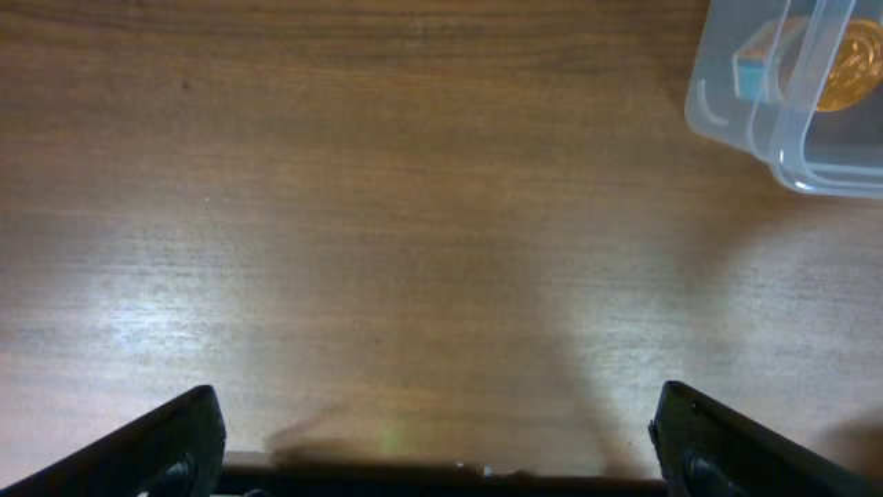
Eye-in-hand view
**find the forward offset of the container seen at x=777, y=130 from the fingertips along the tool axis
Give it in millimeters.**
106 millimeters.

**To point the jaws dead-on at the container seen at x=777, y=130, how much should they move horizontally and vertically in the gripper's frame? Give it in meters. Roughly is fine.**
Right 0.13 meters, up 0.04 meters.

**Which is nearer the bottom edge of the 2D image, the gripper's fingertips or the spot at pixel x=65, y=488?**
The spot at pixel x=65, y=488.

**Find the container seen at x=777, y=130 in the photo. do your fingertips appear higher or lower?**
Lower.

